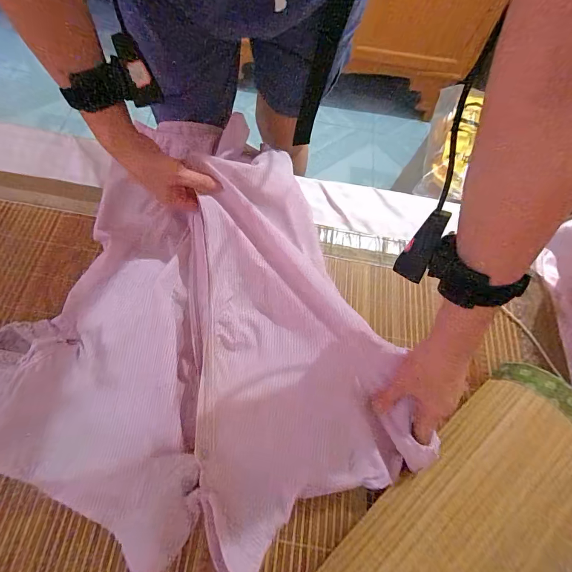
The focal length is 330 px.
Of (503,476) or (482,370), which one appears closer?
(503,476)

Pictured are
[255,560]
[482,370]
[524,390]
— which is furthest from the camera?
[482,370]

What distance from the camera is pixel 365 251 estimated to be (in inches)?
21.01

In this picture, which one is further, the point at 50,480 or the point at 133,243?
the point at 133,243

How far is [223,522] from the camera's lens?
33.4cm

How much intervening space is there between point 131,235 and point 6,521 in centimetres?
36.4

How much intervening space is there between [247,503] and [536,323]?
469 mm

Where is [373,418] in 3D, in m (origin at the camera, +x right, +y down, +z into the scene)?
(0.099, 0.154, 0.402)

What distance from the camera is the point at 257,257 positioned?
427 millimetres

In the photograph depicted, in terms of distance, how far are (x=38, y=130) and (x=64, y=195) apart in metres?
0.170

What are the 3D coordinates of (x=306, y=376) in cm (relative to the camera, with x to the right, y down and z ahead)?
(2.1, 10.8, 40.5)

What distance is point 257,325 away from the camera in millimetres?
421

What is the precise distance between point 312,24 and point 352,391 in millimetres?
455

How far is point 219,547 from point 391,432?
215 millimetres

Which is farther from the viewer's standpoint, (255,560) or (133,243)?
(133,243)

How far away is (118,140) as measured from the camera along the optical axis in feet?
1.182

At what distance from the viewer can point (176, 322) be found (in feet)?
1.375

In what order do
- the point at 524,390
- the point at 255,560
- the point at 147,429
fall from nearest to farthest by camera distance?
the point at 255,560
the point at 147,429
the point at 524,390

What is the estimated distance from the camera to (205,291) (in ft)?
1.365

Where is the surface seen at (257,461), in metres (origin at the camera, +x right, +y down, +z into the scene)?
(-0.034, 0.194, 0.368)

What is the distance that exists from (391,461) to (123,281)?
0.405 meters

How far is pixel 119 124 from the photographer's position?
35.8 cm

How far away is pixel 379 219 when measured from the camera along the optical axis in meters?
0.560
